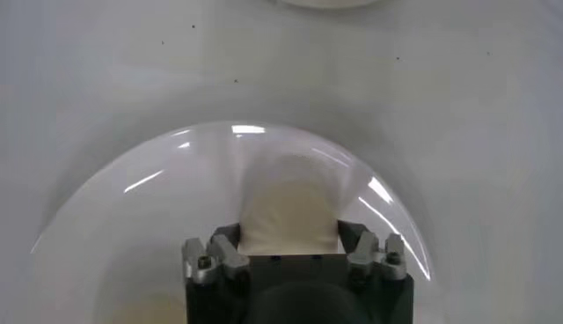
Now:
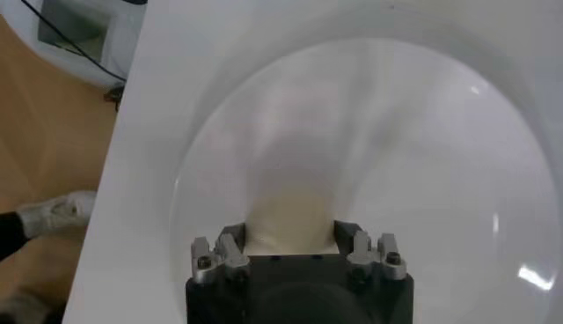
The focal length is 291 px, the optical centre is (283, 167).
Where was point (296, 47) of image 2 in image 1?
[142, 139]
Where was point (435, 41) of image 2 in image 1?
[286, 108]
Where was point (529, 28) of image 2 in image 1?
[372, 81]
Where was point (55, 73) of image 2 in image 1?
out of view
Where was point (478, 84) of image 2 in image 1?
[326, 148]
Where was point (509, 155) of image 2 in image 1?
[375, 209]
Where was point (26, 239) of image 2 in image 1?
out of view
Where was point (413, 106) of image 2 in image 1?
[269, 178]
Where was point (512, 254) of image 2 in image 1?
hidden
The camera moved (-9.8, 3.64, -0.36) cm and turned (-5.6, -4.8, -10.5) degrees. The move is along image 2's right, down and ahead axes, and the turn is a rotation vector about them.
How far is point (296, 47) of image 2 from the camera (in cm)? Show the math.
Same point in image 1: (142, 139)
Lens distortion: small
Without the rotation = (142, 139) rotated by (5.6, 4.8, 10.5) degrees = (178, 89)
Parallax in x = 178 - 296 = -118 px
Pixels from centre = 178 - 283 = -105 px
Depth = (focal length * move right - pixels from centre * move ahead) / parallax = (291 * (-9.8) - (-105) * (-0.36)) / (-118) = (-2851.8 - 37.8) / (-118) = -2889.6 / (-118) = 24.5 cm
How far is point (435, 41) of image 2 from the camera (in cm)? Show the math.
Same point in image 1: (286, 108)
Lens distortion: small
Without the rotation = (286, 108) rotated by (5.6, 4.8, 10.5) degrees = (324, 81)
Parallax in x = 324 - 435 = -111 px
Pixels from centre = 324 - 283 = 41 px
Depth = (focal length * move right - pixels from centre * move ahead) / parallax = (291 * (-9.8) - 41 * (-0.36)) / (-111) = (-2851.8 - (-14.76)) / (-111) = -2837.04 / (-111) = 25.6 cm
